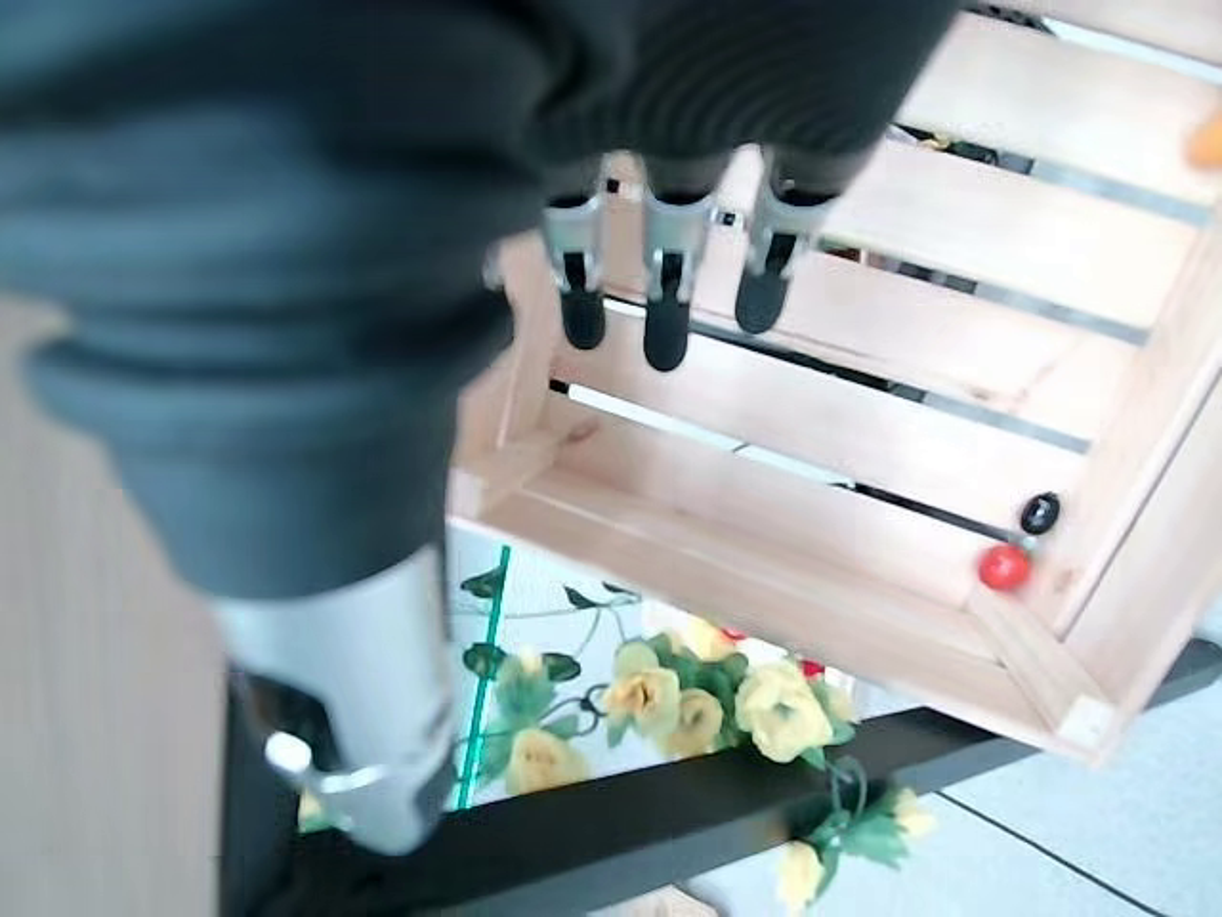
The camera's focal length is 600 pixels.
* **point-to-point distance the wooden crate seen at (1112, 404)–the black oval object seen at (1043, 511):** 6.3 centimetres
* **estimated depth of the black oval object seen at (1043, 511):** 33.1 centimetres
